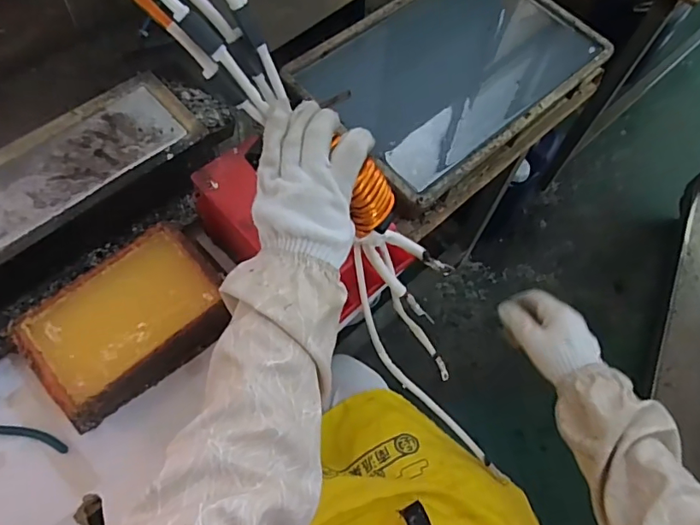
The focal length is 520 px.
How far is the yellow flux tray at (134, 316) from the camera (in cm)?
58.8
